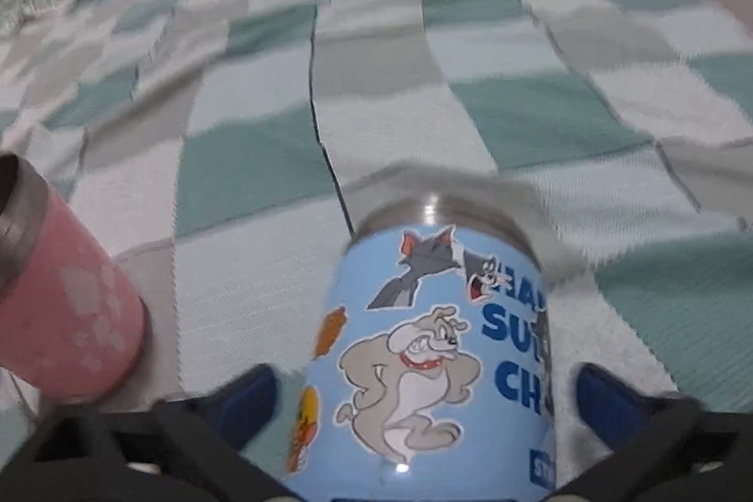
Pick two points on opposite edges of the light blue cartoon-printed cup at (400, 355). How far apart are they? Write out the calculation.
Actual size: about 6.2 cm
Edges: (313, 354), (548, 359)
Size in pixels = sqrt((548 - 313)^2 + (359 - 354)^2) = 235 px
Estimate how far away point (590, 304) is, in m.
0.218
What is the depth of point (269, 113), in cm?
33.4
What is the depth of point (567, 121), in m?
0.305
